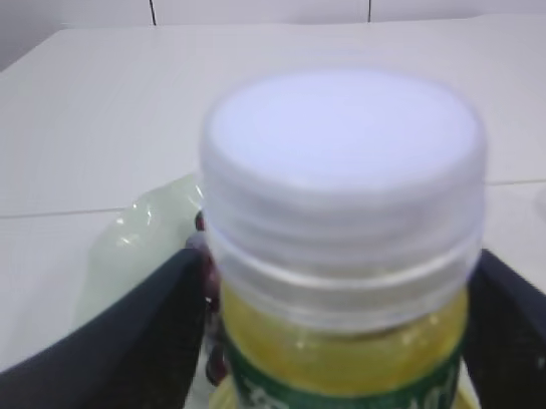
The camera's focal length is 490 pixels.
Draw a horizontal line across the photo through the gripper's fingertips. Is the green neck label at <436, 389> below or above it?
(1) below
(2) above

(1) below

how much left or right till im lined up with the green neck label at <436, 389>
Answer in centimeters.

1.7 cm to the right

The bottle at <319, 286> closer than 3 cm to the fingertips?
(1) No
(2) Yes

(1) No

